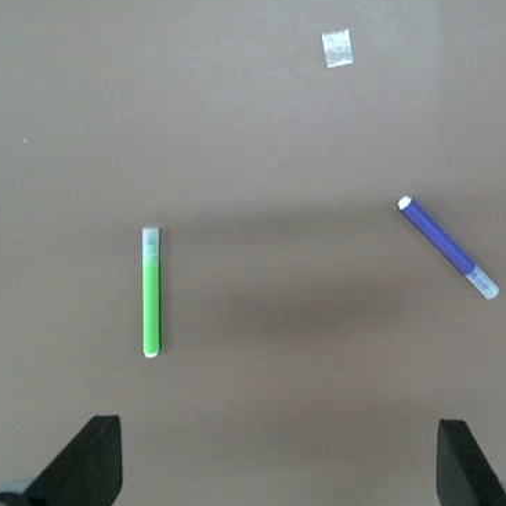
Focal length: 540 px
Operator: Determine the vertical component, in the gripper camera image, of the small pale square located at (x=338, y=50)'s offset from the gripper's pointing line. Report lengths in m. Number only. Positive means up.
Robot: 0.194
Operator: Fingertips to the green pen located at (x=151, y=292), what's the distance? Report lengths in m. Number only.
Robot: 0.392
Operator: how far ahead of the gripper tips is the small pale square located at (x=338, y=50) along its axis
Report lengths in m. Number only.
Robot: 0.334
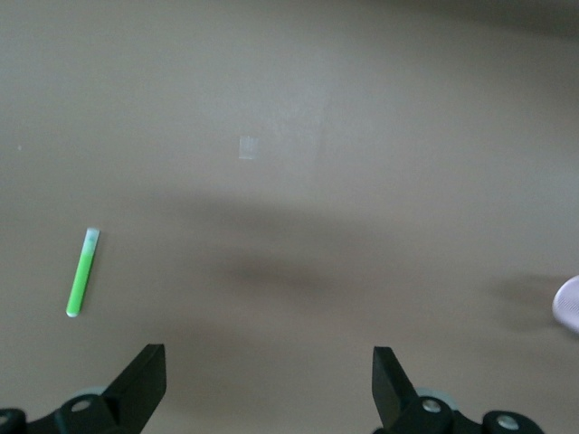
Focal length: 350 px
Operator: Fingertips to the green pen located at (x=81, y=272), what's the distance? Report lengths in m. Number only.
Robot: 0.438
